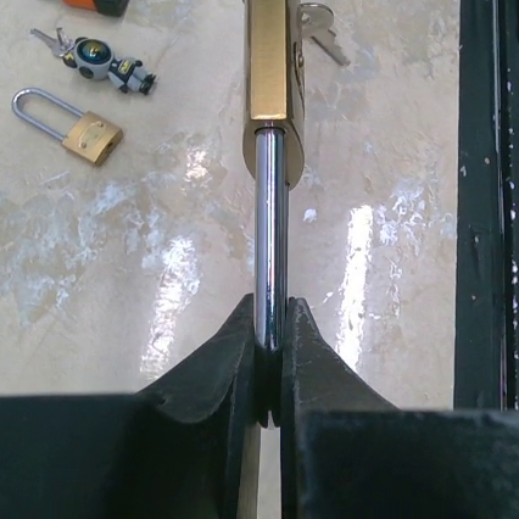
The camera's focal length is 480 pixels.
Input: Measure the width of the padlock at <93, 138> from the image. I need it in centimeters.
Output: 2.5 cm
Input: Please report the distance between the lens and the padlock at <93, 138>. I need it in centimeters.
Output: 30.8 cm
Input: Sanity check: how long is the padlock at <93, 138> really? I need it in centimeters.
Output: 7.8 cm
